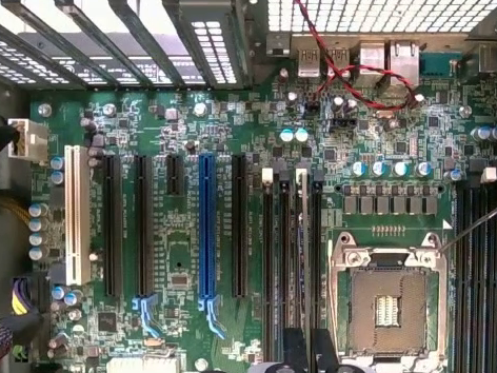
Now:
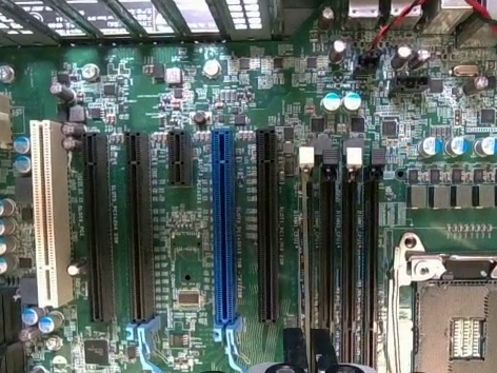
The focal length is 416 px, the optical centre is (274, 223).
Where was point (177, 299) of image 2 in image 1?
[170, 281]
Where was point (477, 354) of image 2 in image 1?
[396, 323]
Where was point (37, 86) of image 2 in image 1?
[68, 120]
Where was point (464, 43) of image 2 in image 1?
[383, 95]
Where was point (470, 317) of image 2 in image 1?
[390, 295]
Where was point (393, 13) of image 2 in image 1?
[329, 74]
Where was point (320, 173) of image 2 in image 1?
[278, 187]
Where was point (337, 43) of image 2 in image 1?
[290, 94]
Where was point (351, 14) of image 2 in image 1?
[300, 74]
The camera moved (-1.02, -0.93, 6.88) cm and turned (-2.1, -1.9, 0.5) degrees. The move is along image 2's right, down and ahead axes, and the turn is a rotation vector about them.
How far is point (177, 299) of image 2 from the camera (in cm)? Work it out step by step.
Same point in image 1: (170, 281)
Lens distortion: small
With the camera's turn undone = (170, 281) rotated by (2.1, 1.9, -0.5) degrees = (185, 266)
Disparity in y = 266 − 299 = -33 px
Pixels from centre = 266 − 223 = 43 px
Depth = (focal length × move down − pixels from centre × move ahead) ÷ disparity = (416 × (-0.93) − 43 × 6.88) ÷ (-33) = (-386.88 − 295.84) ÷ (-33) = -682.72 ÷ (-33) = 20.7 cm
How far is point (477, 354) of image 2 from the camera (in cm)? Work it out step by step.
Same point in image 1: (396, 323)
Lens distortion: small
With the camera's turn undone = (396, 323) rotated by (2.1, 1.9, -0.5) degrees = (411, 307)
Disparity in x = 411 − 477 = -66 px
Pixels from centre = 411 − 274 = 137 px
Depth = (focal length × move right − pixels from centre × move ahead) ÷ disparity = (416 × (-1.02) − 137 × 6.88) ÷ (-66) = (-424.32 − 942.56) ÷ (-66) = -1366.88 ÷ (-66) = 20.7 cm
